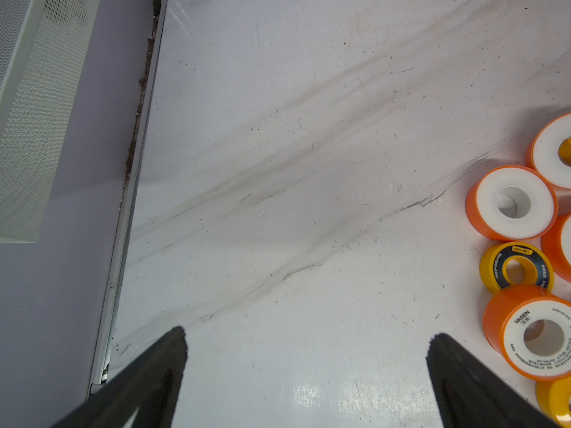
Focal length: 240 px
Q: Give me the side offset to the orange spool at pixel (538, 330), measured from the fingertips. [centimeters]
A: 20.7 cm to the right, approximately.
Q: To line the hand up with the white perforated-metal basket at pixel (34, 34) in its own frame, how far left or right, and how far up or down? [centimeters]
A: Shift 19.2 cm to the left and 11.5 cm up.
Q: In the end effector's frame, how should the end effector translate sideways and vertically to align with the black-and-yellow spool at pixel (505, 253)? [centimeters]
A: Aligning the claw with the black-and-yellow spool at pixel (505, 253) in the tool frame takes 18.8 cm to the right and 5.4 cm down.
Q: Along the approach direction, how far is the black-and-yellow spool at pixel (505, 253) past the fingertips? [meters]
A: 0.132 m in the pointing direction.
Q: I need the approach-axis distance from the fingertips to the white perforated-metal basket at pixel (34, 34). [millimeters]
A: 134 mm more.
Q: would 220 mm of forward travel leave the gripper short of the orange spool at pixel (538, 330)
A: No
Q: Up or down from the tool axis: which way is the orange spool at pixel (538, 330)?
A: To aim directly at the orange spool at pixel (538, 330), the end effector must shift, in its own frame, down.
